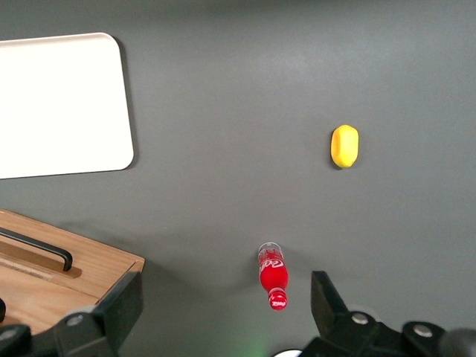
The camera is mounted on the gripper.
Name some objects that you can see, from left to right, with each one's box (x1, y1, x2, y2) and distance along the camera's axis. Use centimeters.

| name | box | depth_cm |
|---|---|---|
| white tray | [0, 33, 133, 178] | 56.6 |
| wooden drawer box | [0, 210, 144, 334] | 43.7 |
| red soda bottle | [258, 242, 289, 311] | 48.6 |
| yellow lemon | [331, 124, 358, 168] | 55.3 |

